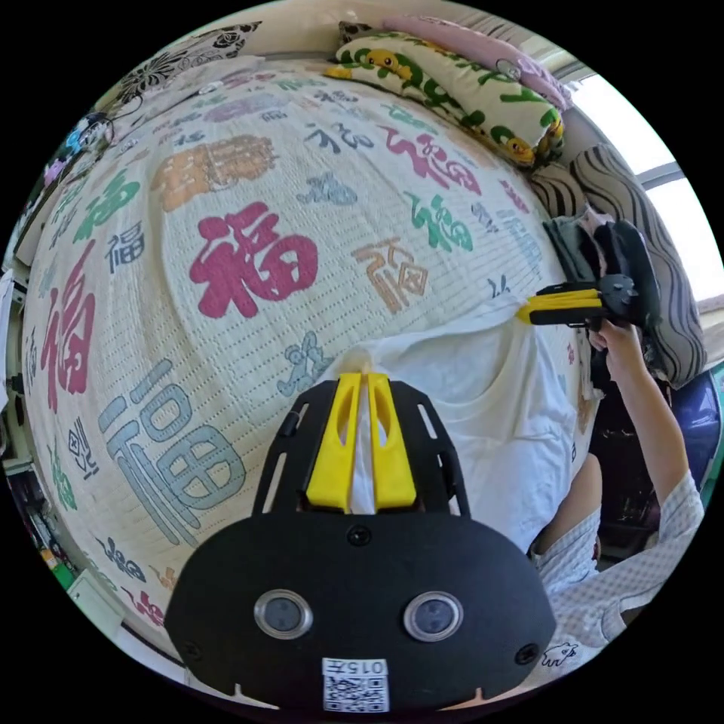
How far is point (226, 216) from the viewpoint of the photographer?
0.18 metres

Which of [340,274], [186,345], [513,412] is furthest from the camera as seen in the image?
[513,412]

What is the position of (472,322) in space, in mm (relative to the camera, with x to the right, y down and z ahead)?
(147, -65, 271)

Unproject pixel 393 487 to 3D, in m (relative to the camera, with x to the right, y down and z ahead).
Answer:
(0.008, 0.039, 0.063)

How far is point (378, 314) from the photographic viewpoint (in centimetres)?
23.1

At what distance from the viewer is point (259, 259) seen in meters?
0.19

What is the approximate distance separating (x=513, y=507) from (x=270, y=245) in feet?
1.90

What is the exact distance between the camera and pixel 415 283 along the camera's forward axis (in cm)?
25.0

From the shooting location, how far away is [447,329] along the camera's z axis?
0.831 feet

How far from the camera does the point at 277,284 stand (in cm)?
19.7

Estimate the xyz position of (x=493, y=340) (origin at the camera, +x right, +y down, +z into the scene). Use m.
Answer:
(0.192, -0.043, 0.289)

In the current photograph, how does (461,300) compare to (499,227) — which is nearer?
(461,300)

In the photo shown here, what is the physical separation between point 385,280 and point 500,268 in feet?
0.83

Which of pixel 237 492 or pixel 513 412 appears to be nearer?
pixel 237 492

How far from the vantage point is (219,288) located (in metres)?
0.17

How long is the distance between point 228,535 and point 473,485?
32.1 cm

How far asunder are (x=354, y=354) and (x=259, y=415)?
111mm

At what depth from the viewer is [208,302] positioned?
0.558ft

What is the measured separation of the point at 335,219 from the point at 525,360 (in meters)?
0.38

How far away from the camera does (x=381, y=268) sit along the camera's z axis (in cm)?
23.7

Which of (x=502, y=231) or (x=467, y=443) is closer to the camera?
(x=467, y=443)

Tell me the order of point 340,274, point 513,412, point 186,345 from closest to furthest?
point 186,345, point 340,274, point 513,412

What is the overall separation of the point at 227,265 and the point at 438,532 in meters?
0.26
